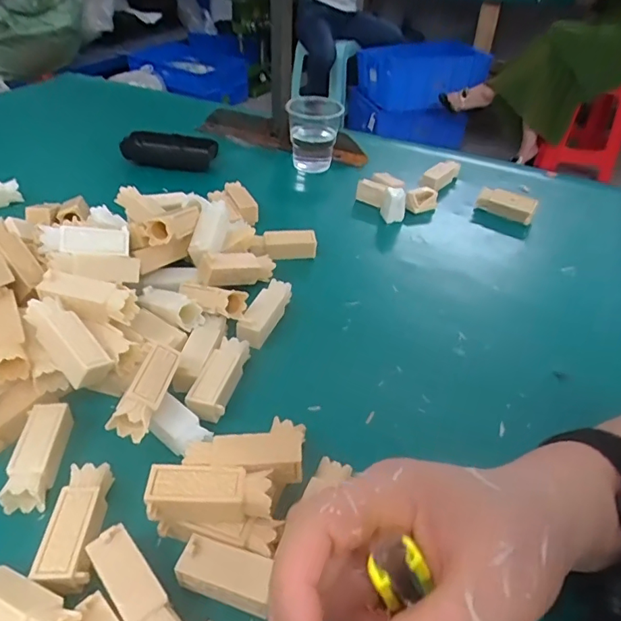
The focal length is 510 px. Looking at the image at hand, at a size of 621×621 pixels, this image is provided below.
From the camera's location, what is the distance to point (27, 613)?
0.671 feet

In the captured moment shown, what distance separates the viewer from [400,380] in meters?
0.368

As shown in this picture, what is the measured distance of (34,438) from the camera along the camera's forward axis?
0.948ft

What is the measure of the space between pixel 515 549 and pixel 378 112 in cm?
196.0

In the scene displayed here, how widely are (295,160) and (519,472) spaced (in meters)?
0.494

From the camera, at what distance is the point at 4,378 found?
30.2 cm

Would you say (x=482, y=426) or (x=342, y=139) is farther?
(x=342, y=139)

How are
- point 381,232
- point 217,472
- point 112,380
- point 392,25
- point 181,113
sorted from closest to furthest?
point 217,472
point 112,380
point 381,232
point 181,113
point 392,25

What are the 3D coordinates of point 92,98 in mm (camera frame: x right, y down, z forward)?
(-410, -397, 950)

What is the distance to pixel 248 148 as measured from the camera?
64.2 centimetres

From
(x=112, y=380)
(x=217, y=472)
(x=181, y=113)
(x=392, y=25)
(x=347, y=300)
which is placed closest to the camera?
(x=217, y=472)

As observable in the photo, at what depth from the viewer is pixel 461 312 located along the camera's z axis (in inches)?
16.83

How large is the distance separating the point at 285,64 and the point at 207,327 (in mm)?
386

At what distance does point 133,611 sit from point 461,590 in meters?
0.150

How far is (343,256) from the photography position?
47.5cm

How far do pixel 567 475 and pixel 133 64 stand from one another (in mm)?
2692

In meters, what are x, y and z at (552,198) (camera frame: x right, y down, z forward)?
(0.278, -0.129, 0.580)

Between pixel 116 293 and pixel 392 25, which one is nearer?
pixel 116 293

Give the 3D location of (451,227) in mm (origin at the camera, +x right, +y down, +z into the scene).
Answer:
(145, -86, 520)

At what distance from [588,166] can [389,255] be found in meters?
1.905

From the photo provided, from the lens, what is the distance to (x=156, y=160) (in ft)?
1.978

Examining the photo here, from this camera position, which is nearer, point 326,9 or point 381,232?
point 381,232

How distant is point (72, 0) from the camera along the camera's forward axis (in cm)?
225.0
